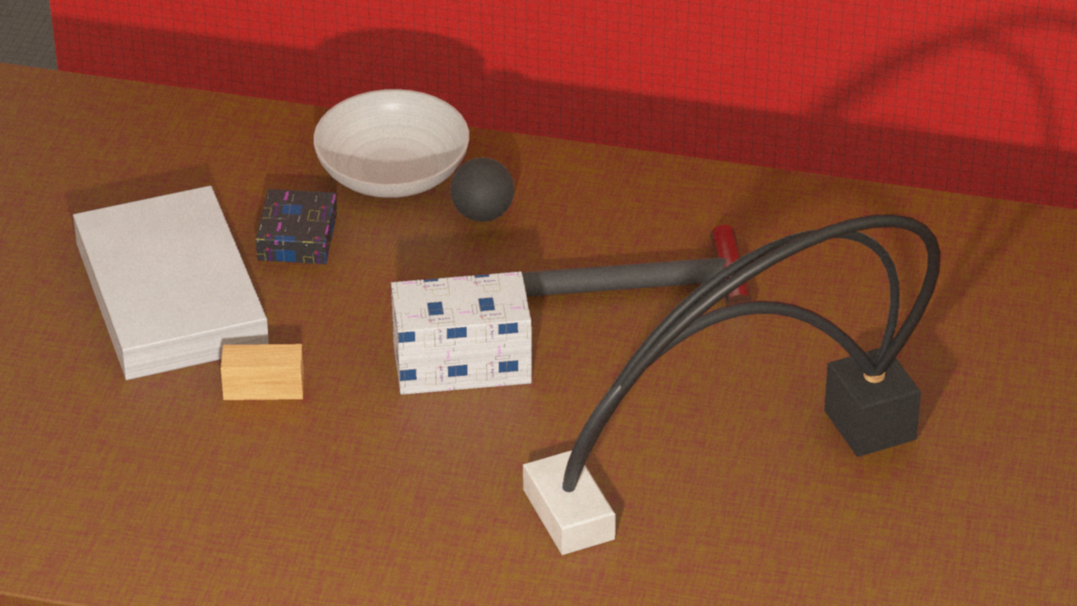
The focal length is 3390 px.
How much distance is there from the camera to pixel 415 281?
3335 mm

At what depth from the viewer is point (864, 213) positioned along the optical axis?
3543 millimetres

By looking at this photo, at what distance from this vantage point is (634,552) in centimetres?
317.0

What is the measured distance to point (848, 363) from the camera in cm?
326.8

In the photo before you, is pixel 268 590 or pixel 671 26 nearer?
pixel 268 590

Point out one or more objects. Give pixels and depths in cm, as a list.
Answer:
- bowl (391, 142): 362.7 cm
- box (296, 226): 348.3 cm

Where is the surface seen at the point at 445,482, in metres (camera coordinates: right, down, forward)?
(-0.089, 0.172, 3.241)

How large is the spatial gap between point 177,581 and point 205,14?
3.240 ft

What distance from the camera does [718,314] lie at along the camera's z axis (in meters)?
3.105

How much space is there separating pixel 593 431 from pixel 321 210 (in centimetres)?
52.0

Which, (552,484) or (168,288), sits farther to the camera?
(168,288)

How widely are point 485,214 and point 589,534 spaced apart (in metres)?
0.469

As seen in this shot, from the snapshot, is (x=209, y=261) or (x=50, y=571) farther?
(x=209, y=261)

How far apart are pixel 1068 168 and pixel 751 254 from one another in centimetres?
85.1

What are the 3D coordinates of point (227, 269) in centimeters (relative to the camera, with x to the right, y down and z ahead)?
(-31.3, -3.4, 341.5)

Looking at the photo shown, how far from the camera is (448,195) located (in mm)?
3566

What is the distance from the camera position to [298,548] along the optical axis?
317.5 cm

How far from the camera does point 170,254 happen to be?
343.3 centimetres
